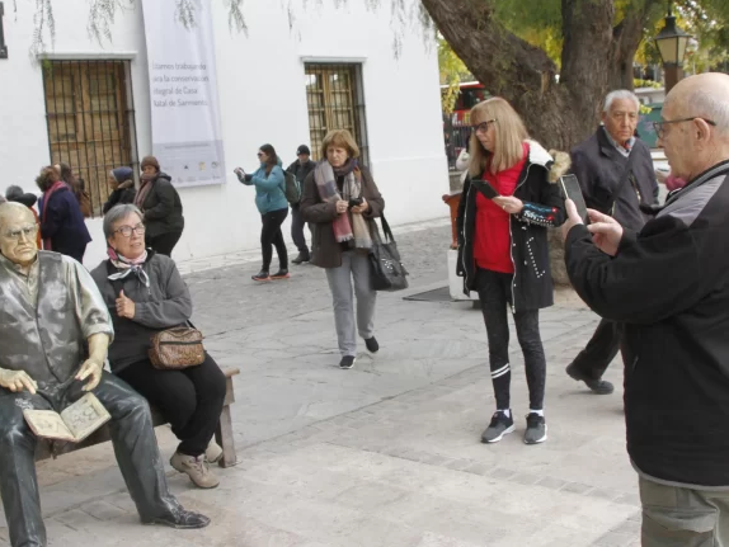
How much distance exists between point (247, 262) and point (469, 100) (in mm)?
19451

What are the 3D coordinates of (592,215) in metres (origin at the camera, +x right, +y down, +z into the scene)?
(0.62, -0.16, 2.89)

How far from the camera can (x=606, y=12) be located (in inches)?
376

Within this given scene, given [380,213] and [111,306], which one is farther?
[380,213]

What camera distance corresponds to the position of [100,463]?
5.62 metres

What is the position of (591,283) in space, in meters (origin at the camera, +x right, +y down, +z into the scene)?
(0.57, 0.03, 2.68)

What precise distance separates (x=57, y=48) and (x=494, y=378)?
10.1m

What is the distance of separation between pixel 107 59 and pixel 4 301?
10663 millimetres

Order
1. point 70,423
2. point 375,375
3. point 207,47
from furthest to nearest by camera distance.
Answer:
point 207,47 > point 375,375 > point 70,423

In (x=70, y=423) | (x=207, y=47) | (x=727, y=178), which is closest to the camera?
(x=727, y=178)

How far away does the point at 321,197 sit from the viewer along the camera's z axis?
7476 millimetres

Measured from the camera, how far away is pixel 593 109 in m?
9.72

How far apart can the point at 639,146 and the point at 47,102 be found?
1001cm

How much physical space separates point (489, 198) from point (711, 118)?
9.28ft

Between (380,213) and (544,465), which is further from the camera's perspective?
(380,213)

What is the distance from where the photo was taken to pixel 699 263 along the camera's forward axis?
2.48 m

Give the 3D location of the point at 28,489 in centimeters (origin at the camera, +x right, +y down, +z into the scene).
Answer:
(-134, 86, 422)

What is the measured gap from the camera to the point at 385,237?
7709 millimetres

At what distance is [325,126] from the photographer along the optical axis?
58.0 ft

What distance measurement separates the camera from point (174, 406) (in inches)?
191

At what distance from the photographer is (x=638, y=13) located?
1291 centimetres

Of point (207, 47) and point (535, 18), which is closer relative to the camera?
point (535, 18)

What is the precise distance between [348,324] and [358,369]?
13.5 inches
